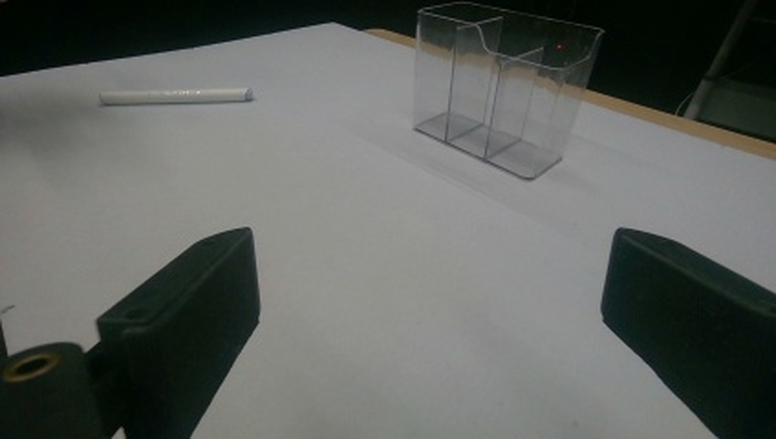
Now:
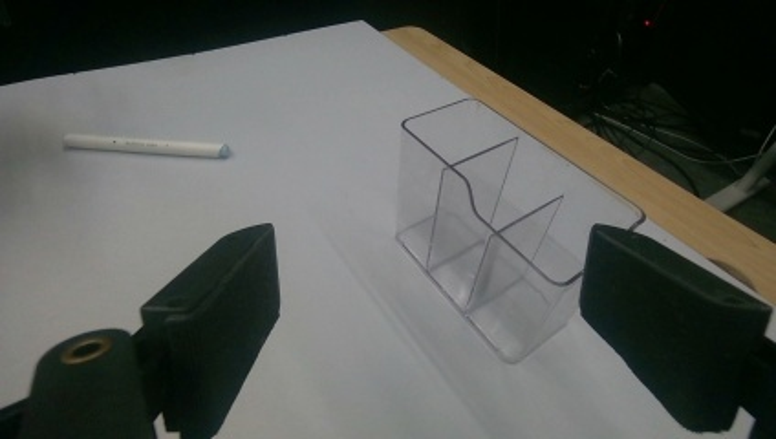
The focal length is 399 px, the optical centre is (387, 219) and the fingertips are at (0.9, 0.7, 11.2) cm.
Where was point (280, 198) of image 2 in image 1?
[308, 118]
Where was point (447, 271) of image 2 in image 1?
[464, 141]
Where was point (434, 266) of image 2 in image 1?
[453, 137]
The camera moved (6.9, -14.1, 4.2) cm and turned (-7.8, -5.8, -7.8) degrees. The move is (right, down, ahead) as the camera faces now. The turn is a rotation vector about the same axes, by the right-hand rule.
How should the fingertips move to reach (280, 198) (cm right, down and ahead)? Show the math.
Match in image 1: (308, 118)
Lens distortion: small
With the camera's turn undone = (308, 118) rotated by (7.8, 5.8, 7.8) degrees = (365, 52)
Parallax in y = 52 - 198 = -146 px
Pixels from centre = 52 - 219 = -167 px
Depth = (focal length * move down - pixels from centre * move ahead) / parallax = (399 * (-14.1) - (-167) * 4.2) / (-146) = (-5625.9 - (-701.4)) / (-146) = -4924.5 / (-146) = 33.7 cm
Right of the camera = (x - centre x) * depth / focal length = (280 - 387) * 33.7 / 399 = -9.0 cm
Down from the camera = (y - centre y) * depth / focal length = (198 - 219) * 33.7 / 399 = -1.8 cm
From the fingertips = (right, down, depth) - fingertips = (-9.0, -1.8, 33.7) - (0.9, 0.7, 11.2) = (-9.9, -2.5, 22.5) cm
Between the fingers? no
